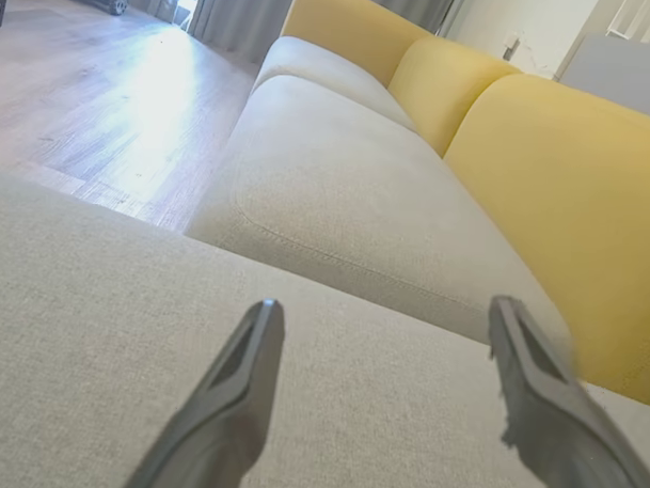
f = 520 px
The point at (68, 336) is how far from the camera? Use feet.
0.9 feet
The point at (425, 269) or the point at (443, 125), which one's closer?
the point at (425, 269)
Next: the point at (69, 106) or the point at (615, 293), which is closer to the camera?
the point at (615, 293)
i need the depth for the point at (95, 74)
Use feet.
6.5 feet
Estimate depth: the point at (608, 54). Use feet.
5.2 feet
Find the real distance, not the image one, between the point at (68, 336) and the point at (608, 54). Use feet.
5.8 feet
